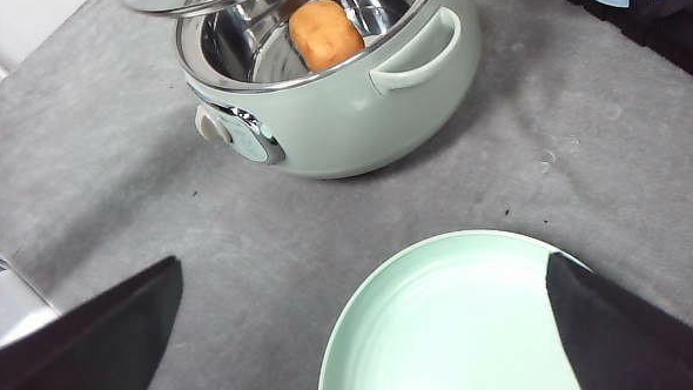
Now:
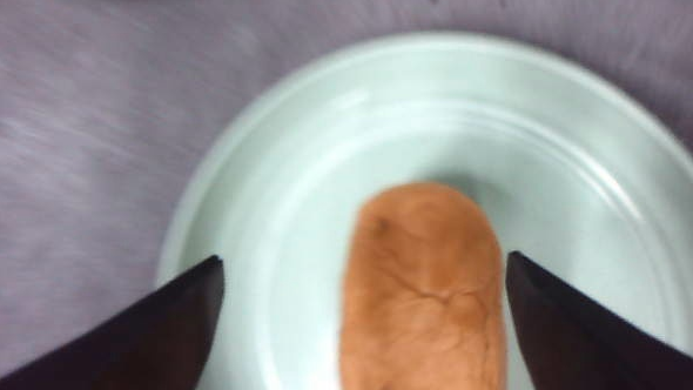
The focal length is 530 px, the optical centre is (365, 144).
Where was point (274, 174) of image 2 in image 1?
[403, 290]
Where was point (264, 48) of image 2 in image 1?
[405, 221]
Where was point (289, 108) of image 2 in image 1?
[419, 254]
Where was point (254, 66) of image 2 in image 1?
[397, 229]
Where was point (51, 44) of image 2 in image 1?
[278, 196]
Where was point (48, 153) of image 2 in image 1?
[263, 258]
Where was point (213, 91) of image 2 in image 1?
[371, 239]
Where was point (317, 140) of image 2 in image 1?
[431, 275]
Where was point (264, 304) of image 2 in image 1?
[384, 367]
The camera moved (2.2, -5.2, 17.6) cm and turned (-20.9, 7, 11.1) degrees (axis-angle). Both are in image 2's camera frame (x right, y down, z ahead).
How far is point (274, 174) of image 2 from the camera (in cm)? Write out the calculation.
Same point in image 1: (403, 290)
Lens distortion: small
Corrected for the turn = (403, 290) rotated by (20.9, -7, -11.1) degrees = (346, 90)
Disparity in y = 90 − 174 = -84 px
Pixels from centre = 90 − 144 = -54 px
Depth = (focal length × move down − pixels from centre × move ahead) / disparity = (530 × (-5.2) − (-54) × 17.6) / (-84) = (-2756 − (-950.4)) / (-84) = -1805.6 / (-84) = 21.5 cm
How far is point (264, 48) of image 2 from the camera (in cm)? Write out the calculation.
Same point in image 1: (405, 221)
Lens distortion: small
Corrected for the turn = (405, 221) rotated by (20.9, -7, -11.1) degrees = (335, 23)
Disparity in x = 335 − 264 = 71 px
Pixels from centre = 335 − 365 = -30 px
Depth = (focal length × move right − pixels from centre × move ahead) / disparity = (530 × 2.2 − (-30) × 17.6) / 71 = (1166 − (-528)) / 71 = 1694 / 71 = 23.9 cm
